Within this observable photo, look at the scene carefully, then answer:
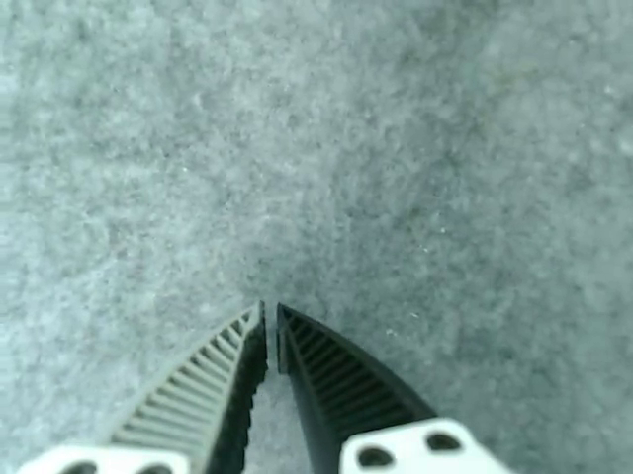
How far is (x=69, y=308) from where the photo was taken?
0.403ft

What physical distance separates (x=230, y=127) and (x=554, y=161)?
9.3 centimetres

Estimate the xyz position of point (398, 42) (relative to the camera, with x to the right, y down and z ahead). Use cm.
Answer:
(2.4, -5.5, 12.6)

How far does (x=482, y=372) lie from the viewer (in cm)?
13.0

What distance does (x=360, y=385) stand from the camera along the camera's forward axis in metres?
0.09

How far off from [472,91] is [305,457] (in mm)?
114

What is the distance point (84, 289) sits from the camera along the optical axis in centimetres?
12.3

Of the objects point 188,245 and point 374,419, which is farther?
point 188,245

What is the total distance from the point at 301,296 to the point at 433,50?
79mm

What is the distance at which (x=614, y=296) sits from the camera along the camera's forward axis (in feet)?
0.43

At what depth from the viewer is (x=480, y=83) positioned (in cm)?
12.8

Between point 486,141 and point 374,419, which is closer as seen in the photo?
point 374,419

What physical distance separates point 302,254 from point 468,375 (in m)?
0.06

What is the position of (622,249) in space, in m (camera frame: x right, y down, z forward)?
(0.090, 0.003, 0.131)

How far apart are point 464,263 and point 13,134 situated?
0.426ft

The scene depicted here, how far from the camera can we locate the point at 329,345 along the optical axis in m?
0.10

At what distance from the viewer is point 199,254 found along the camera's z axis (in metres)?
0.12

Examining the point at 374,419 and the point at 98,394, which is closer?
the point at 374,419

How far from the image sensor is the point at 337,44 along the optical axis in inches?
4.93

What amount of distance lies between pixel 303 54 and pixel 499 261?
0.08 meters

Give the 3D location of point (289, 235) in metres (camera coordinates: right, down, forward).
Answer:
(-0.007, -0.001, 0.126)
